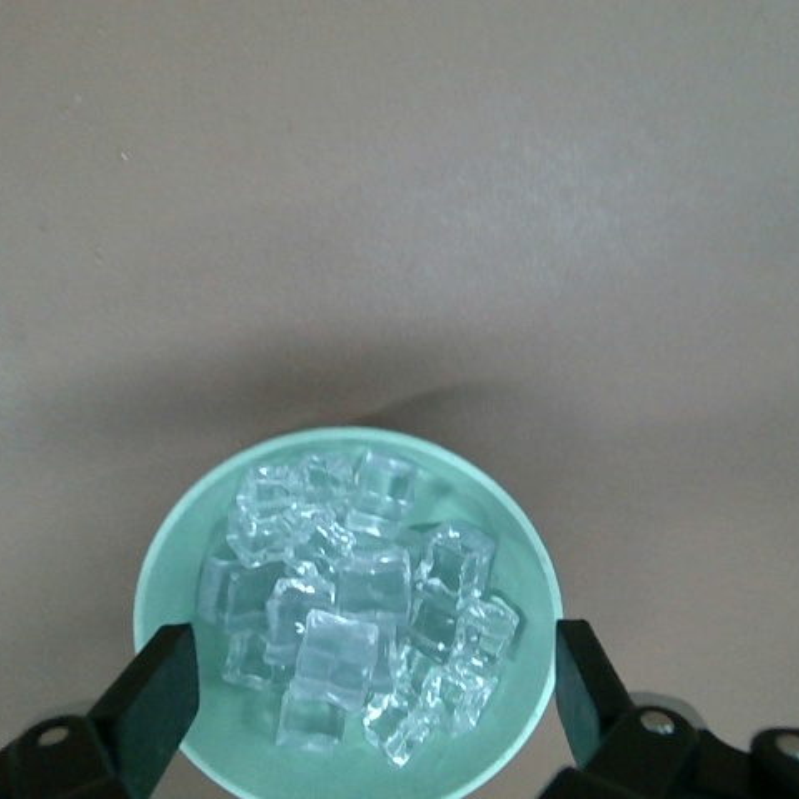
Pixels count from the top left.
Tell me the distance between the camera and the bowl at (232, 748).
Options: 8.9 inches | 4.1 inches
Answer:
8.9 inches
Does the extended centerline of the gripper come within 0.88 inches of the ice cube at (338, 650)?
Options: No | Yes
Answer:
No
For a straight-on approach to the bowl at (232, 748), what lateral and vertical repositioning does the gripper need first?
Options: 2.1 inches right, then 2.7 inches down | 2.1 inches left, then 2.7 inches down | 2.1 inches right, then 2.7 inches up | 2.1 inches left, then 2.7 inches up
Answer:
2.1 inches left, then 2.7 inches down
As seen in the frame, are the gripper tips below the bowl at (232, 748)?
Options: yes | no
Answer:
no
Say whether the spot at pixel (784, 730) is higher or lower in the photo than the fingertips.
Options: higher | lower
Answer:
lower
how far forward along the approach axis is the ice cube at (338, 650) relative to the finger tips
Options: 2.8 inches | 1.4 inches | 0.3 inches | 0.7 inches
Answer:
2.8 inches
